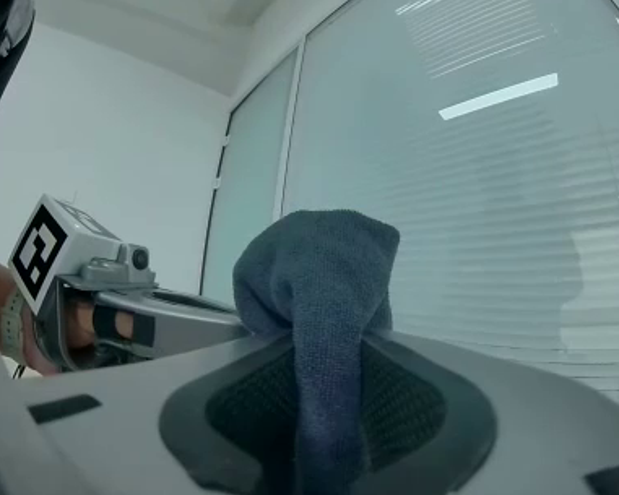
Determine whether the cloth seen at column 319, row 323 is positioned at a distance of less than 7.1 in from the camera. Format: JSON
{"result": true}
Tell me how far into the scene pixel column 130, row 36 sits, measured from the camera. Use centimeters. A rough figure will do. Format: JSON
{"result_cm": 123}
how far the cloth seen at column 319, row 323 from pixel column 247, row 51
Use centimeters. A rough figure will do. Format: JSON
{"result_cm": 236}
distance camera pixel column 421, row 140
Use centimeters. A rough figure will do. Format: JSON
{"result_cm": 49}
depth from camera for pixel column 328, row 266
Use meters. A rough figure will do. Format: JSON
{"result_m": 0.10}
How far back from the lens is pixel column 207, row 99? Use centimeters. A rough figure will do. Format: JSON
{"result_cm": 159}
